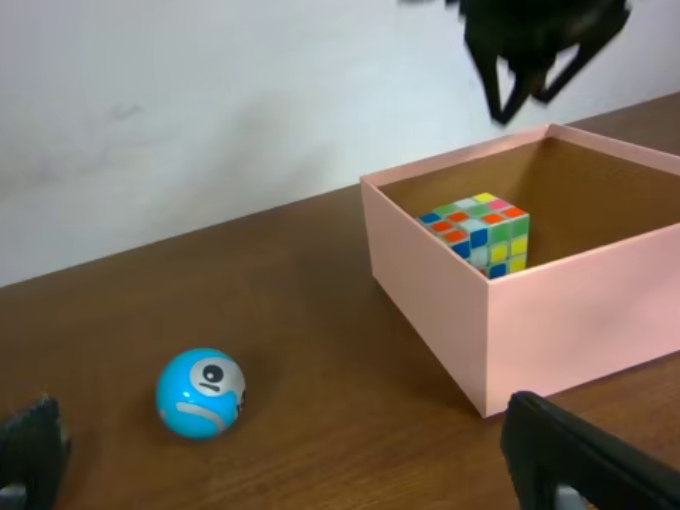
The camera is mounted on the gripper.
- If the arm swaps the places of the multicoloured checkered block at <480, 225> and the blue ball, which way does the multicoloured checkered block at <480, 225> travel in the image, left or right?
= left
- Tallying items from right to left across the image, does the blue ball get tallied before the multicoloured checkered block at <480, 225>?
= no
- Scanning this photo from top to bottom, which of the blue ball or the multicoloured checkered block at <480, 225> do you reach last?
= the blue ball
